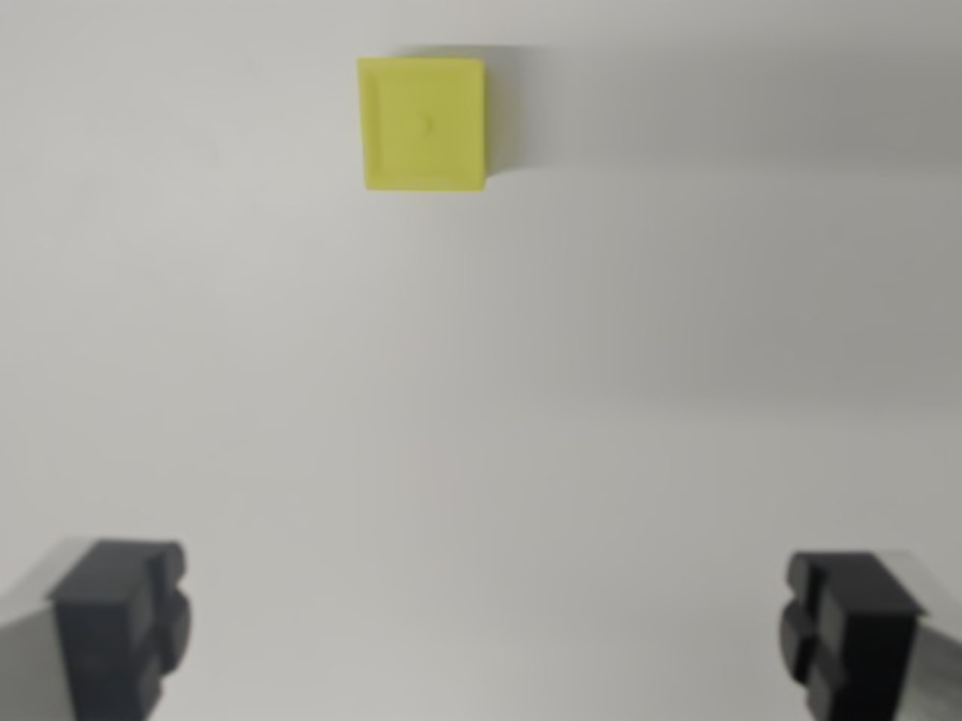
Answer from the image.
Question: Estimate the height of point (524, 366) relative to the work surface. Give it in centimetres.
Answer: Around 0.0 centimetres

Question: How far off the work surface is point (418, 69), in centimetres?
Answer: Around 5.2 centimetres

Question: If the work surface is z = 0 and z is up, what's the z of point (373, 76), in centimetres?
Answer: Around 5.3 centimetres

